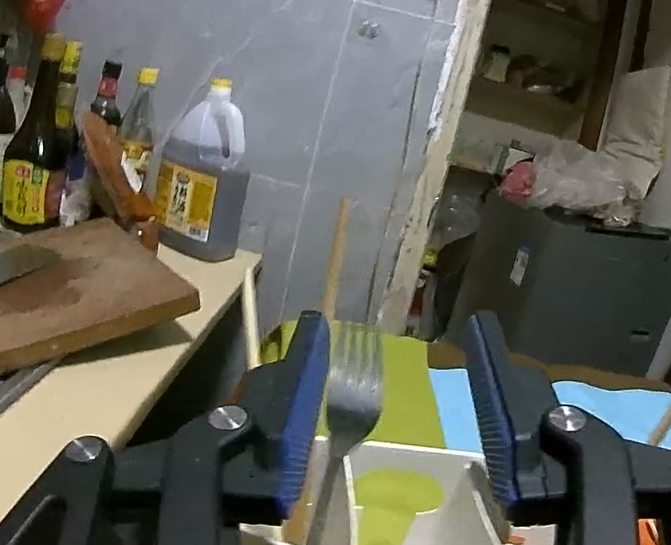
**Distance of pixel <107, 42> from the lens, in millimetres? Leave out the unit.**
689

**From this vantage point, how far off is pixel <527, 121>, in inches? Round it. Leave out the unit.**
75

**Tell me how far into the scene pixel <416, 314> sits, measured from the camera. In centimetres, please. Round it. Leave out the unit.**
175

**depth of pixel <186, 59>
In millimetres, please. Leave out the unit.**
690

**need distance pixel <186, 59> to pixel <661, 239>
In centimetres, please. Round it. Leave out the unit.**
121

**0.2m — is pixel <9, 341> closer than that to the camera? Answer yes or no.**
No

